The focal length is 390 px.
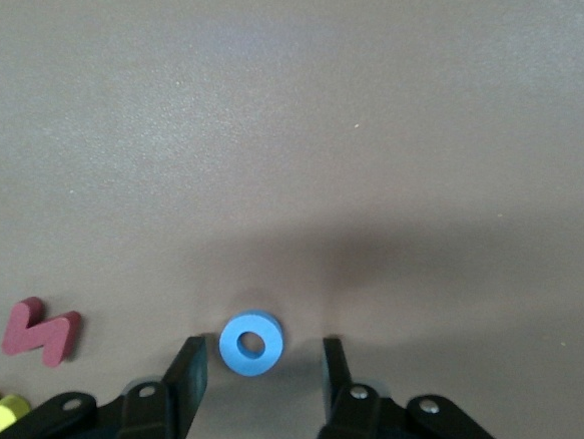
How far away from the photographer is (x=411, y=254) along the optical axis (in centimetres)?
15.7

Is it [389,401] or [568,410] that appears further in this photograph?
[568,410]

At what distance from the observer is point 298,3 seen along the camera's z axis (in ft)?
0.491

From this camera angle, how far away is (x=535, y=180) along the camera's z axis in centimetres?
15.4

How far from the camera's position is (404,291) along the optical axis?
158mm

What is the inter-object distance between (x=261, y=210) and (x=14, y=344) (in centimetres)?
11.2

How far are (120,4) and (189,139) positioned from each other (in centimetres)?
5.9

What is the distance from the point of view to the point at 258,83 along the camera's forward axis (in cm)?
15.2

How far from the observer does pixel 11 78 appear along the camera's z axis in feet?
0.500

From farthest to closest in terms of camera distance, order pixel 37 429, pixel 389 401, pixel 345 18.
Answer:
pixel 345 18 > pixel 389 401 > pixel 37 429

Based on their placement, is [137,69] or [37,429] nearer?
[37,429]

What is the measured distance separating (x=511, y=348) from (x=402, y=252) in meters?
0.061

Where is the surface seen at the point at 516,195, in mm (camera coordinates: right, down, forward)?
(90, -9, 154)

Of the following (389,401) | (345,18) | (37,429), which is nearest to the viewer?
(37,429)

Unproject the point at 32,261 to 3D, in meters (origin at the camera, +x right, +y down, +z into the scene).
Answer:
(-0.107, 0.017, 0.158)

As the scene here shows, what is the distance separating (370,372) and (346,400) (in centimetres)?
5.3

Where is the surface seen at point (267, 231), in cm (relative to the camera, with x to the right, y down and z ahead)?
(-1.0, 0.5, 15.6)

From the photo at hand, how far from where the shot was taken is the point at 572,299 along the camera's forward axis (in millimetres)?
157

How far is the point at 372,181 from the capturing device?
0.154 meters

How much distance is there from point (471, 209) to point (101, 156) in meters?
0.150

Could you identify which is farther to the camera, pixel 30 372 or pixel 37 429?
pixel 30 372

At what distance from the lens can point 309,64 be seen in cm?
15.1

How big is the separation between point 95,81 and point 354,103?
0.103 metres
